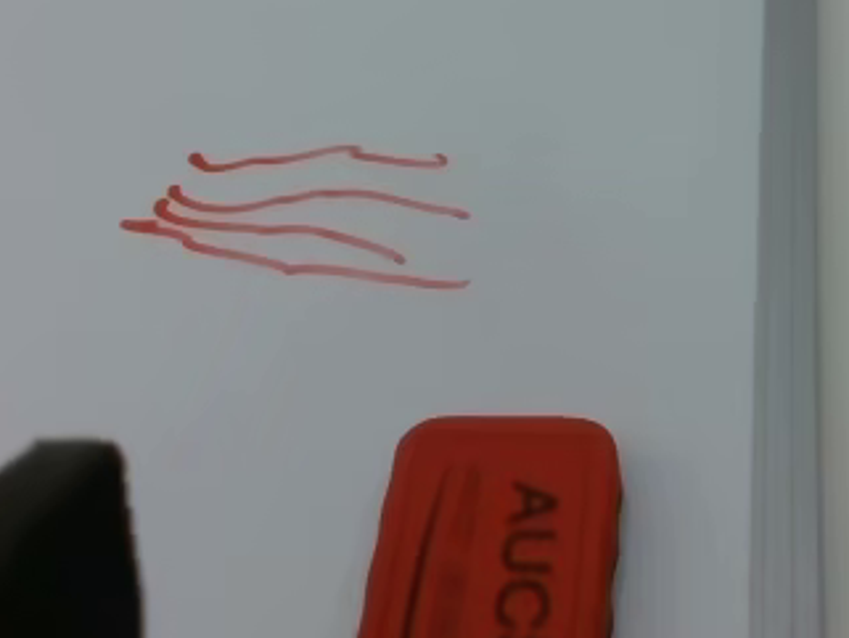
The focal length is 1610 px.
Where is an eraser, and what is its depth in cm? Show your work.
Pixel: (485, 581)
Endpoints: (370, 563), (613, 583)
Size in pixels = √((613 - 370)² + (583 - 563)²) = 244 px
True size ≈ 5.8 cm
Depth = focal length × true size / size in pixels = 1610 × 5.8 / 244 = 38.3 cm
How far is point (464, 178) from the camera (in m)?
0.511
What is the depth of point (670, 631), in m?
0.401
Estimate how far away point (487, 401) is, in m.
0.453
